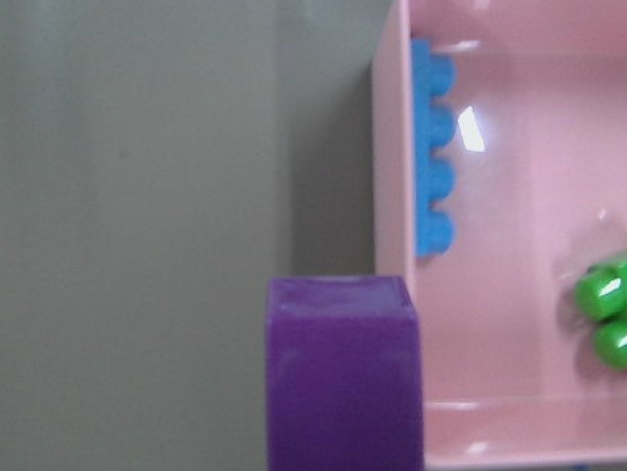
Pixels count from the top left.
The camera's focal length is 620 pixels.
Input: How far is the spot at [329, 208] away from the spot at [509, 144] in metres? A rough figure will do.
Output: It comes to 0.13 m.
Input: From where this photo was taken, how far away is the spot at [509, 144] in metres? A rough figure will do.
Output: Close to 0.42 m.
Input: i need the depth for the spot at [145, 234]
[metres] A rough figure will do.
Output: That's 0.38 m.
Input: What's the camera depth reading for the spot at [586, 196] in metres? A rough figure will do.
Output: Around 0.42 m.
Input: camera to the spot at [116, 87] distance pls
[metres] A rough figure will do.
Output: About 0.39 m from the camera.
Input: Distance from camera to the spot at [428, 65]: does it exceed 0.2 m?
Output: Yep.
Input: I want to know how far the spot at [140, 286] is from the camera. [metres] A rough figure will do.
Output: It's roughly 0.38 m from the lens.
